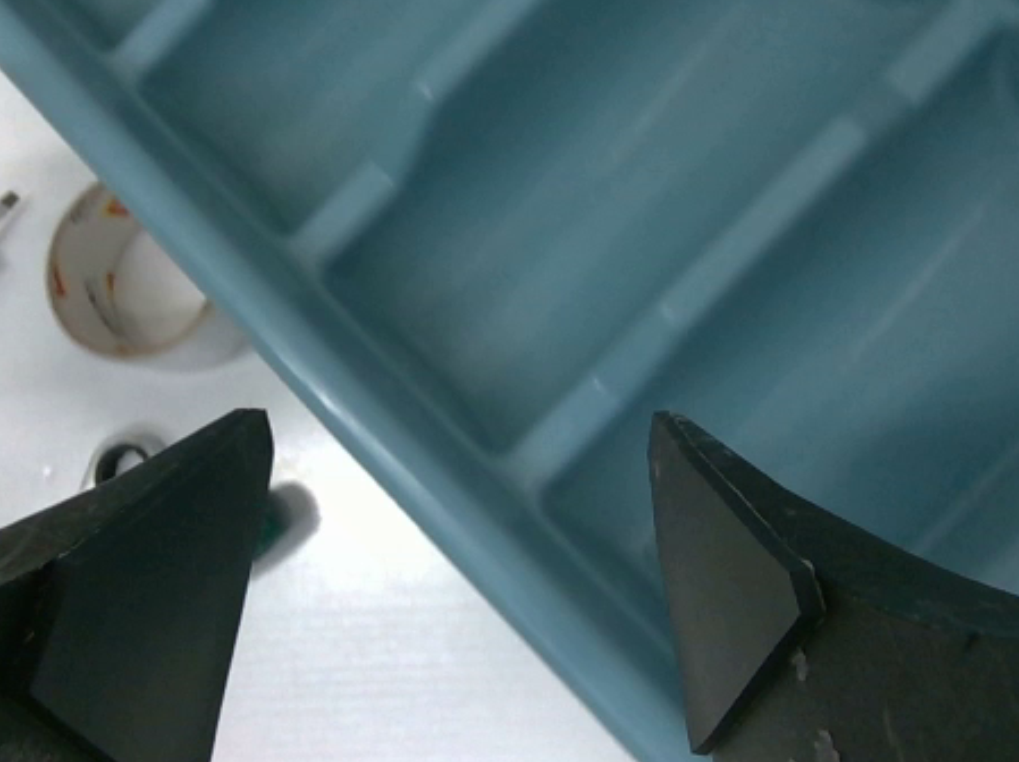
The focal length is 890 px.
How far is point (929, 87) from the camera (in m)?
0.31
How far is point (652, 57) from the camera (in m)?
0.37
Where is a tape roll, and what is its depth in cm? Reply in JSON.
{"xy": [119, 298], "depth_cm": 41.3}
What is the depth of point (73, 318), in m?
0.38
